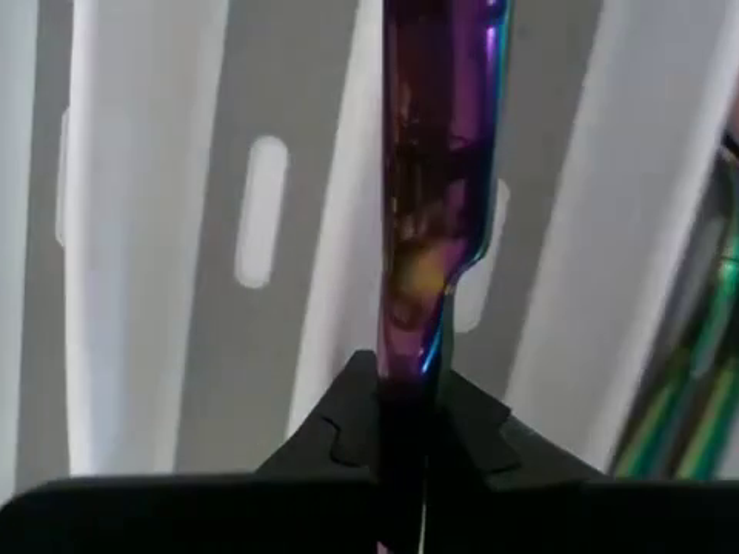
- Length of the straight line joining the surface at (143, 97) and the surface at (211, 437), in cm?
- About 10.5 centimeters.
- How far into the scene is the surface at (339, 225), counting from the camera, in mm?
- Depth: 141 millimeters.
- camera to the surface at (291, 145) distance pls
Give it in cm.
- The camera is 14.0 centimeters from the surface at (291, 145).
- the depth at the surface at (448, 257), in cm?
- 7.1 centimeters or so.
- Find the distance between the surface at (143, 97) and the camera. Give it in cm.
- It's about 14.1 centimeters away.
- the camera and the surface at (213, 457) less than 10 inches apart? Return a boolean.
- true
